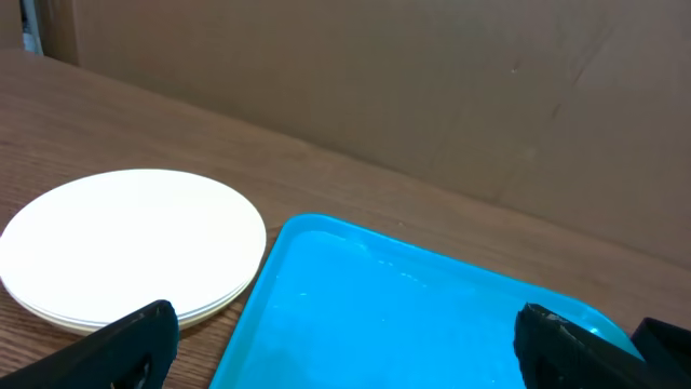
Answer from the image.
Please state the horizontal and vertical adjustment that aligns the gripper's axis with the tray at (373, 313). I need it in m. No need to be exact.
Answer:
0.02 meters to the right / 0.17 meters down
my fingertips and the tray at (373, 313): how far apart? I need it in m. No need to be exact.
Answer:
0.24 meters
